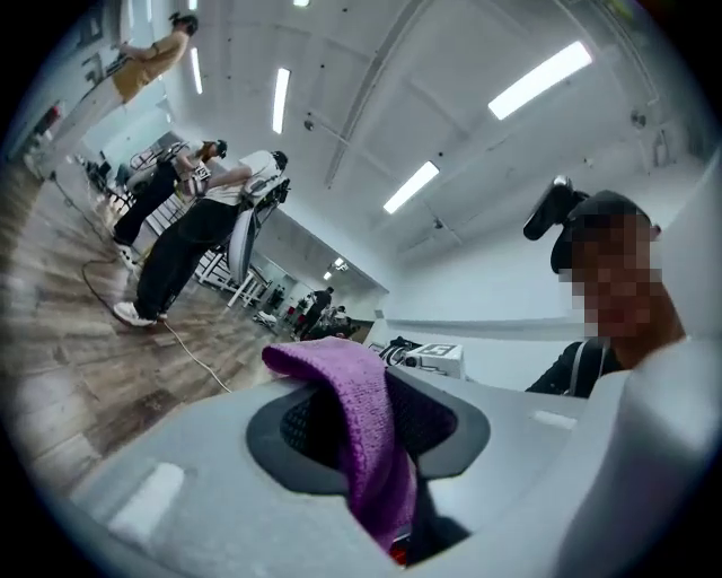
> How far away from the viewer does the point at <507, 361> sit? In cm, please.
Roughly 130.0 cm.
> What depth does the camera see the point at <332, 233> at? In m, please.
Roughly 3.645 m.
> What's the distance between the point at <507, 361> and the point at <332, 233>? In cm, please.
Roughly 366.1 cm.
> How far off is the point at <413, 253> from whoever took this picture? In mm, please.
Roughly 3836 mm.
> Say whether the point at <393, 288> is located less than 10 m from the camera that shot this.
Yes.
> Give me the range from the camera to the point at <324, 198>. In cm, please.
Roughly 373.4 cm.
